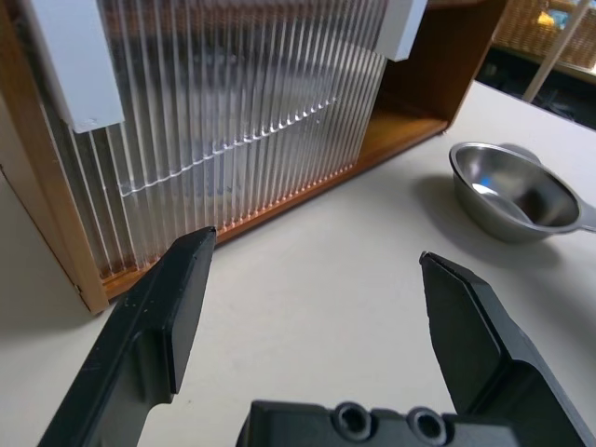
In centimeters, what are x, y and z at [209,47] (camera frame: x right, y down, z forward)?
(-4.2, -8.7, 17.8)

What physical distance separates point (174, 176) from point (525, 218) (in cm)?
34.4

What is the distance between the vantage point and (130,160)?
0.181m

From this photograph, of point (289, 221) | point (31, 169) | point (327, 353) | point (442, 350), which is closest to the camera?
point (442, 350)

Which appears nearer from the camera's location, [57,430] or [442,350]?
[57,430]

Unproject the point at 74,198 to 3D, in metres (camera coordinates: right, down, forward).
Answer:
(-0.099, -0.012, 0.164)

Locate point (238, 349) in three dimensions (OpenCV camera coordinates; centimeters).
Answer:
(-3.4, 7.4, 22.0)

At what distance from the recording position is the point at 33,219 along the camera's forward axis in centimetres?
24.4

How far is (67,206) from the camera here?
6.38 inches

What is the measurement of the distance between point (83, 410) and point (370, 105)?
0.312 m

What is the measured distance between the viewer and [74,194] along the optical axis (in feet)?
0.556

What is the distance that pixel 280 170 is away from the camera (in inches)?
11.06

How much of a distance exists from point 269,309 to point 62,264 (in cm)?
13.3

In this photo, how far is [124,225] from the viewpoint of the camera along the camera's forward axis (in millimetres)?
202

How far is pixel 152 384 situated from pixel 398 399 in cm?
17.9

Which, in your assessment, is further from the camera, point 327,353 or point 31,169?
point 327,353

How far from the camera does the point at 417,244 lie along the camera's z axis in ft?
1.044

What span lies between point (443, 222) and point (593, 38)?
3.120ft

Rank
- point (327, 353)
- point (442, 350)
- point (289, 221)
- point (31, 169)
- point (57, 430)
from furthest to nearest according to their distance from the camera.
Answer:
point (289, 221) → point (327, 353) → point (31, 169) → point (442, 350) → point (57, 430)

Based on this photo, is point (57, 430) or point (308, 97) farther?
point (308, 97)

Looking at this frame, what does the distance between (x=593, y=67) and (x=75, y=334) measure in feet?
4.167

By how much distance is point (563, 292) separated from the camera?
0.998ft

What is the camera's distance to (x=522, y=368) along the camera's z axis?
0.228 feet
